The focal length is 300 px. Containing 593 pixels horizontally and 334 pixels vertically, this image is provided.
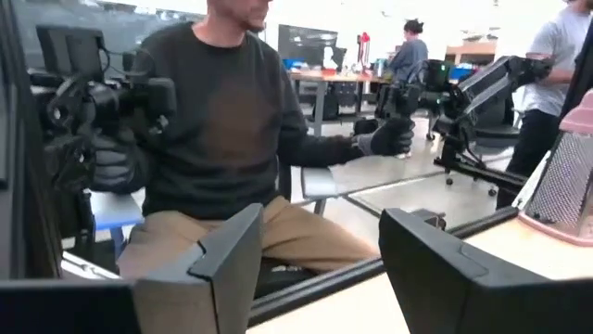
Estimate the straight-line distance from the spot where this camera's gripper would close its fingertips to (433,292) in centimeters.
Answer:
4.6

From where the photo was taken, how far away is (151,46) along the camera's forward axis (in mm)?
576

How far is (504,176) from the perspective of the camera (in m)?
0.766

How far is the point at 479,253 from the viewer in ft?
0.223

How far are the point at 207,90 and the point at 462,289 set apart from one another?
1.977 feet

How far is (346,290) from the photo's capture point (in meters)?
0.365

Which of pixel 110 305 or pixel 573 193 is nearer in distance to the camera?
pixel 110 305

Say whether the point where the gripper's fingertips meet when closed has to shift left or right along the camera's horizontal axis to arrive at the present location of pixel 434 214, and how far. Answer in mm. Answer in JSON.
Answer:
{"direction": "right", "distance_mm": 198}

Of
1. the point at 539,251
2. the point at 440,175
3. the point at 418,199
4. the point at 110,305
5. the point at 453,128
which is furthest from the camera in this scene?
the point at 440,175

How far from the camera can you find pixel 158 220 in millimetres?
629

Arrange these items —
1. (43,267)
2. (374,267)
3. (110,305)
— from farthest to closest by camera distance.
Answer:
(374,267)
(43,267)
(110,305)

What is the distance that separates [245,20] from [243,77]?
109 mm

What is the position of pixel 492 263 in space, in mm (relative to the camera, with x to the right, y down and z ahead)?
(42, 21, 63)

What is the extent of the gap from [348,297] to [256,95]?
451mm

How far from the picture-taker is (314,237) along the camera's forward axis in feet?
2.184

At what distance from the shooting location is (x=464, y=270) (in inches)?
2.40

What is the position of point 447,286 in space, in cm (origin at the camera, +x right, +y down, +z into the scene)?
(3.4, 2.7, 6.6)

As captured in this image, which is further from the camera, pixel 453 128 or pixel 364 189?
pixel 364 189

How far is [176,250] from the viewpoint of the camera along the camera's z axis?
0.572m

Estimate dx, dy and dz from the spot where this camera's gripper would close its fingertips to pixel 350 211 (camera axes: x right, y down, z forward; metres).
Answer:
(0.451, 0.373, 2.393)

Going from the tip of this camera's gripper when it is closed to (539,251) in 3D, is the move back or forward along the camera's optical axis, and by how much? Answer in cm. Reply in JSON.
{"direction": "forward", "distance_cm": 35.9}

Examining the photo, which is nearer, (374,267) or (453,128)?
(374,267)

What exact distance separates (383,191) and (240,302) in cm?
303.1

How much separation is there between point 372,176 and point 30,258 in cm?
329.8

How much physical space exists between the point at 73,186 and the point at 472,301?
0.475 meters

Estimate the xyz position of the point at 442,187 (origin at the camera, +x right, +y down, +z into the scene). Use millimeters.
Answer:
(1538, 241, 3132)

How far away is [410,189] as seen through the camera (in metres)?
3.032
